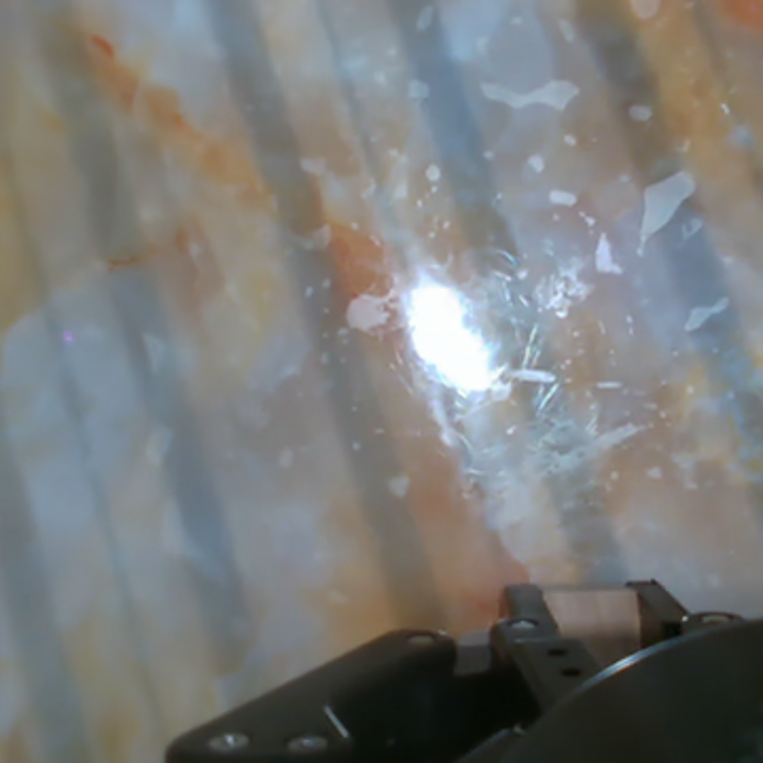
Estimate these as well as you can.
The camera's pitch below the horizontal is 81°.
